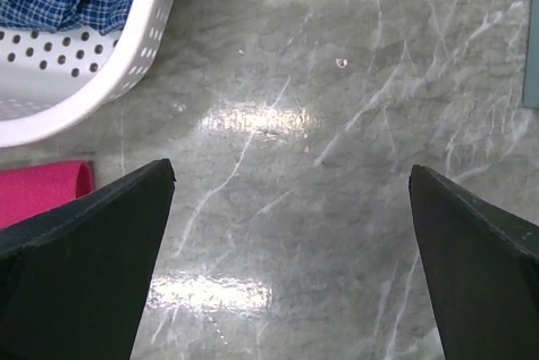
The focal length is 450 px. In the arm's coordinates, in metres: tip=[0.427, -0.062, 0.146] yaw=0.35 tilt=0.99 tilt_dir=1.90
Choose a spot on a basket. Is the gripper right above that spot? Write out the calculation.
Basket: pixel (20, 86)
Where the gripper would land: (296, 170)
Offset right in the image ≈ -0.174 m
Offset up in the image ≈ 0.051 m
Image right, in the arm's axes = (cos(yaw), sin(yaw)) = (cos(0.35), sin(0.35)) = (0.939, 0.343)
Image up, in the arm's axes = (-sin(yaw), cos(yaw)) = (-0.343, 0.939)
Move = offset right * image right + offset up * image up = -0.174 * (0.939, 0.343) + 0.051 * (-0.343, 0.939) = (-0.181, -0.012) m
Goal = tip + move = (0.427, -0.062) + (-0.181, -0.012) = (0.246, -0.074) m
Distance to move = sqrt((-0.181)^2 + (-0.012)^2) = 0.181 m
Lined up (within 0.02 m)? 0.181 >= 0.02, so no
